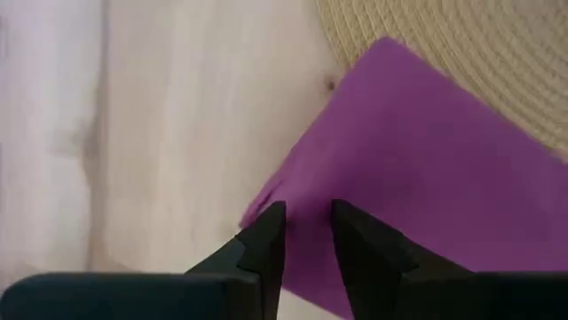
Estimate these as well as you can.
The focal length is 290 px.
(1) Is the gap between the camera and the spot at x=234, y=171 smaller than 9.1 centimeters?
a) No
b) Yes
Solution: a) No
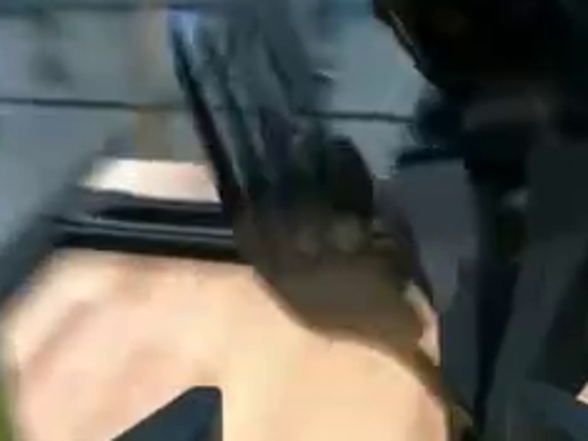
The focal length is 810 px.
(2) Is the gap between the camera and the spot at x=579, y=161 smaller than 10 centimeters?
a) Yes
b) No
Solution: b) No
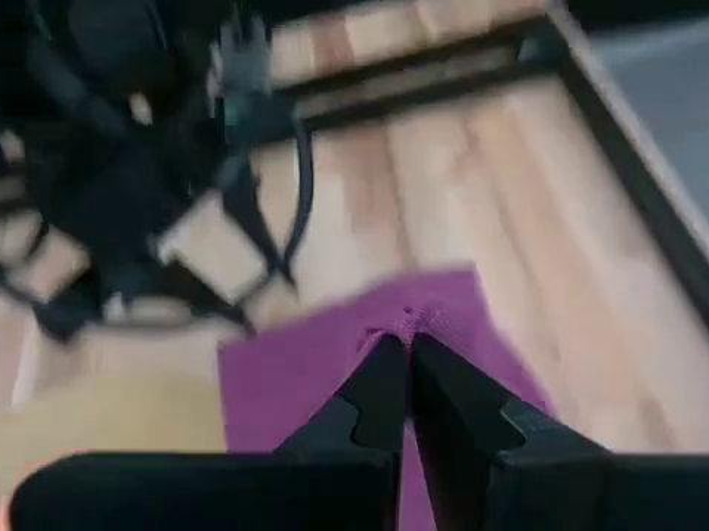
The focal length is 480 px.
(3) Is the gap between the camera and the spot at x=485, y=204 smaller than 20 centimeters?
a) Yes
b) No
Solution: b) No
